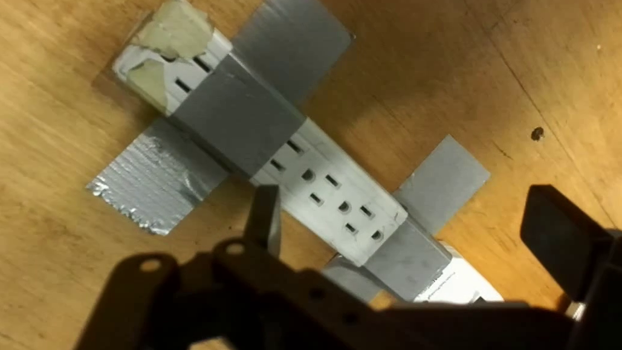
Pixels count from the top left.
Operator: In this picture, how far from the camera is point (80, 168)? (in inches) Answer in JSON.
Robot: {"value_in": 9.0}
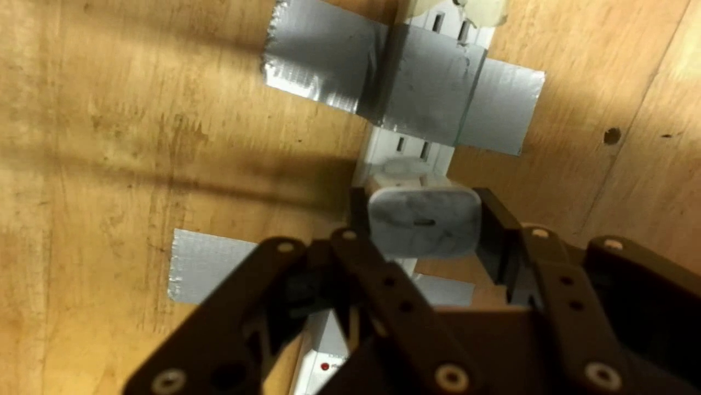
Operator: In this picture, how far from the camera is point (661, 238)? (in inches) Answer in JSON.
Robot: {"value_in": 10.8}
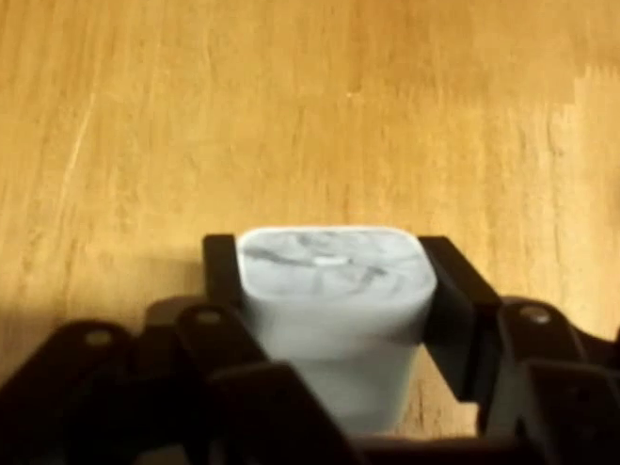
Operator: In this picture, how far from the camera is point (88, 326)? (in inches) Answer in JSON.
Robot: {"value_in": 4.4}
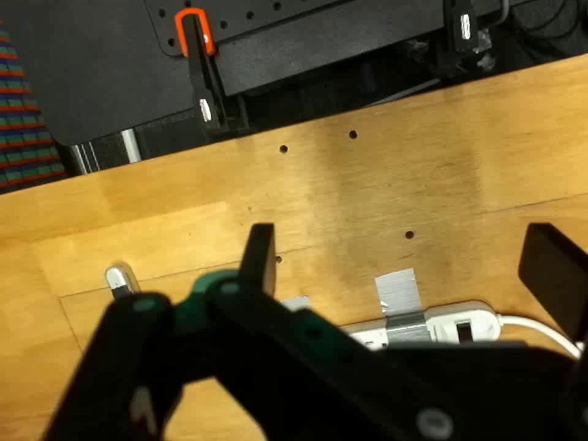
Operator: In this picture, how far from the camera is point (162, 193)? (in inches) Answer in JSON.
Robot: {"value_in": 22.5}
